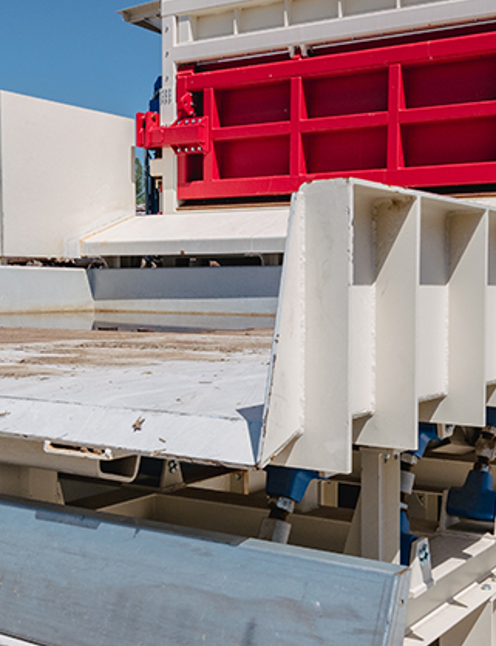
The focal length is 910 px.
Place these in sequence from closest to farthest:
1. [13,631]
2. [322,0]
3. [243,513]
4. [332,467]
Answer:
[332,467] < [13,631] < [243,513] < [322,0]

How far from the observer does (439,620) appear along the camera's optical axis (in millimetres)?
3047

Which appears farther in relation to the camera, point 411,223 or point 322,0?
point 322,0

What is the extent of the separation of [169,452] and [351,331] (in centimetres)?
48

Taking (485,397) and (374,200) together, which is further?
(485,397)

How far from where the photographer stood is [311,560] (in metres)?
2.16

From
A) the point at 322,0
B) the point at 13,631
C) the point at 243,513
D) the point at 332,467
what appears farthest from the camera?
the point at 322,0

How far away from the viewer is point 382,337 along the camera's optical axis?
7.20ft

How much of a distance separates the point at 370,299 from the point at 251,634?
0.83 metres

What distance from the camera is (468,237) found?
2.44m

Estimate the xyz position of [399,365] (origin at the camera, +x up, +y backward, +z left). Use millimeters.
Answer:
(-101, -2178, -359)

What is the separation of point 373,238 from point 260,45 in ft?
24.1

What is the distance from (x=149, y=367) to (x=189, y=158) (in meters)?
6.97

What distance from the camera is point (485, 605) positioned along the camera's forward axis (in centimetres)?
334

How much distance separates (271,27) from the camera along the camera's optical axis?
9.15 m

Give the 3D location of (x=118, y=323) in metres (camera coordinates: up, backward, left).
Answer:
(-0.01, -8.08, 1.16)

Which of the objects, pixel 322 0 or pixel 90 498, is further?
pixel 322 0

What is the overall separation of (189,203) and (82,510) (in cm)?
739

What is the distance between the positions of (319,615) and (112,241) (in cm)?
748

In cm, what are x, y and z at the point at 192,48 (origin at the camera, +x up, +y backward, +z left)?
(285, -950, 58)

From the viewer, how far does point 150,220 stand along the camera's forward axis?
941cm

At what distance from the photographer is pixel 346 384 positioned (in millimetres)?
1992

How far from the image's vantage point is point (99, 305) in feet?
29.7
